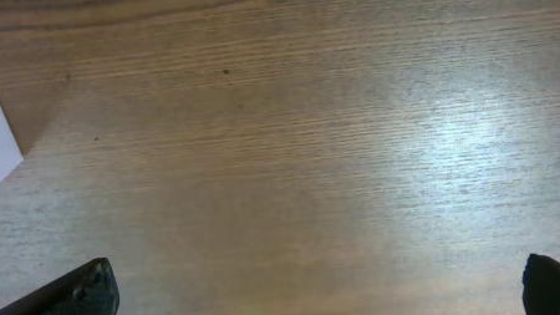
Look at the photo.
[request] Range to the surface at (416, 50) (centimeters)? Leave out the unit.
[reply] 20.7
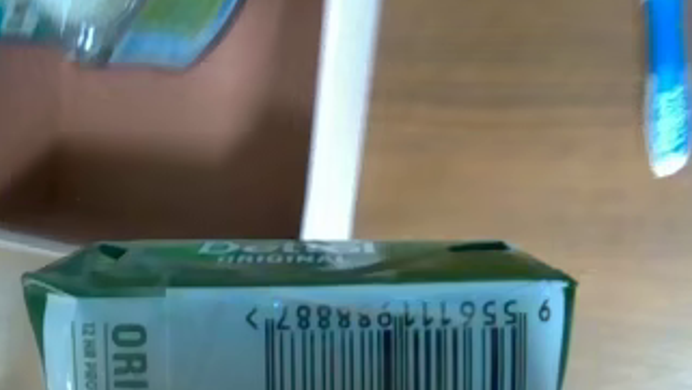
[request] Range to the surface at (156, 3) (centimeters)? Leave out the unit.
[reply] 30.8
